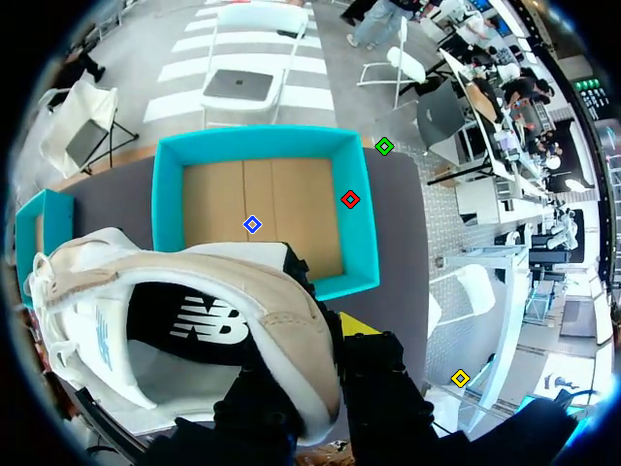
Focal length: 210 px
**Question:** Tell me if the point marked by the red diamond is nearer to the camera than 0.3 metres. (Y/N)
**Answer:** N

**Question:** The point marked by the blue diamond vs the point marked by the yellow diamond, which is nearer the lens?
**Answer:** The point marked by the blue diamond

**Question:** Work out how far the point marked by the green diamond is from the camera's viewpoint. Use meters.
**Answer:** 1.529 metres

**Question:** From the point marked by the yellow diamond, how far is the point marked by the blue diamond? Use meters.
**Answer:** 3.409 metres

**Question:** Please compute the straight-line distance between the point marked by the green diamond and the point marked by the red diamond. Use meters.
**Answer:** 1.383 metres

